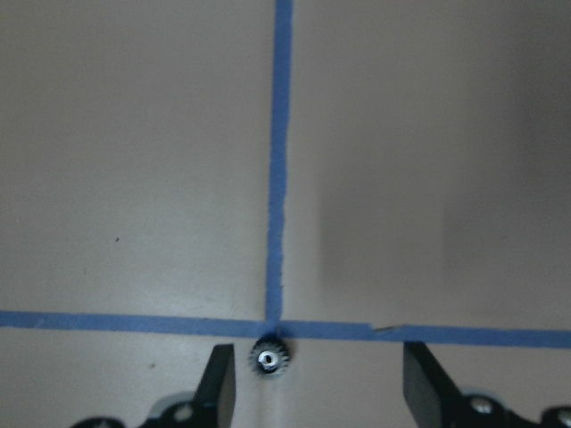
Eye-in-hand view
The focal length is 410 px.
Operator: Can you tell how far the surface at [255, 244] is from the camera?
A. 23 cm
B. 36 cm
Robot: A
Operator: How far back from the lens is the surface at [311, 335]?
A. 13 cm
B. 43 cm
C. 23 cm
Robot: C
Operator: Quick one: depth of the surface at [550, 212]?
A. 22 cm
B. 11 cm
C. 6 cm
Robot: A
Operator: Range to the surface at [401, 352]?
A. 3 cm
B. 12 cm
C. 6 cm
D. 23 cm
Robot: D
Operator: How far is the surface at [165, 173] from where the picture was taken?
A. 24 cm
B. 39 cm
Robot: A
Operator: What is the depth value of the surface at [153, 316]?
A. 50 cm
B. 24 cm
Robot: B
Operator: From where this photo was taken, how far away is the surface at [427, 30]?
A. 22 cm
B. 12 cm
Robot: A
